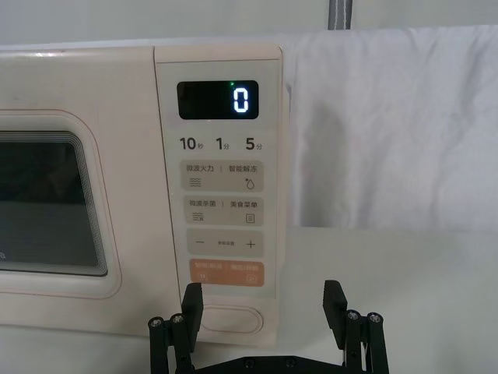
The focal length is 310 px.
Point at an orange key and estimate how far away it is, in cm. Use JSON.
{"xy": [228, 273], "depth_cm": 24.1}
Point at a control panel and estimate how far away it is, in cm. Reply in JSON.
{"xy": [224, 179], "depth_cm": 21.5}
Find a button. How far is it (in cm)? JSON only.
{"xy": [233, 319], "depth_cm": 25.7}
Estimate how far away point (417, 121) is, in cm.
51.0
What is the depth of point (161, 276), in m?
0.251
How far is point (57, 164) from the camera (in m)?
0.232
